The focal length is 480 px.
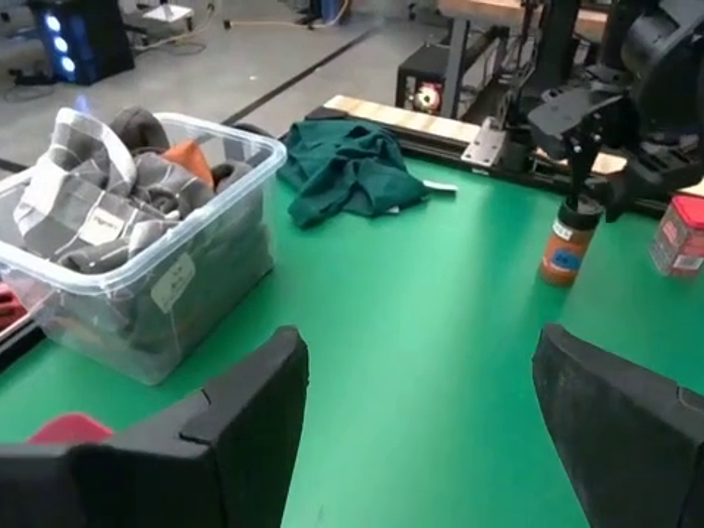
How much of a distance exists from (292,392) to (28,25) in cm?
485.2

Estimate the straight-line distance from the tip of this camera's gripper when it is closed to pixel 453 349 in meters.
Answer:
0.398

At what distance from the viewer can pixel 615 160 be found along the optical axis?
773 mm

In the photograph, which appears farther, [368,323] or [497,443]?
[368,323]

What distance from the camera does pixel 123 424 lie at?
42.1 centimetres

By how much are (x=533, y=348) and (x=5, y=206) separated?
0.519m

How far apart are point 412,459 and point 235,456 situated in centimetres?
36.7

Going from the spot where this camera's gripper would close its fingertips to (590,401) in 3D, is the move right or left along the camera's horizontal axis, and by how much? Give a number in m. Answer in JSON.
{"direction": "right", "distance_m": 0.025}

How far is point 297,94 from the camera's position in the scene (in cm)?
342.9

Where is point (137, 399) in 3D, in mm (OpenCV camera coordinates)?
(-196, 124, 441)

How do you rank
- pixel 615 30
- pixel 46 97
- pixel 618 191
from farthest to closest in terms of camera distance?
pixel 46 97, pixel 618 191, pixel 615 30

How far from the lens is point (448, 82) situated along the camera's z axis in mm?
2170

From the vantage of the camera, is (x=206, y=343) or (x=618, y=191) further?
(x=206, y=343)

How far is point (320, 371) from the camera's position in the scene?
0.467m

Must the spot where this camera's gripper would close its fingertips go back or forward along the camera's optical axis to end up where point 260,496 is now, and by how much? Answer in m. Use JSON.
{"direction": "back", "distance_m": 0.034}

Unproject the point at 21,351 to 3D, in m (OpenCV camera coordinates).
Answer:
(-0.324, 0.086, 0.478)

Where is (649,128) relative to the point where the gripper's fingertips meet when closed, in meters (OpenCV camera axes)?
(0.214, -0.125, 0.245)

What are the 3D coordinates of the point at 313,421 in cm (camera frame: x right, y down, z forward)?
(-3.4, 14.1, 42.6)

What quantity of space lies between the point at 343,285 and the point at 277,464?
1.585 feet

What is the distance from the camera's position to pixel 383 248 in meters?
0.620

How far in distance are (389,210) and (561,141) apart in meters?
0.306

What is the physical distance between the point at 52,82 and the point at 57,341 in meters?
3.787

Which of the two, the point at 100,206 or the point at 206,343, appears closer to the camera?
the point at 100,206

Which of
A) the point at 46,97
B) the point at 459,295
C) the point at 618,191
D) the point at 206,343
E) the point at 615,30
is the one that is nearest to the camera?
the point at 615,30

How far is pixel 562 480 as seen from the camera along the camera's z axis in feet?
1.257

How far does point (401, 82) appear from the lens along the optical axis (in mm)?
2423

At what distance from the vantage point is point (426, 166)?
795 millimetres
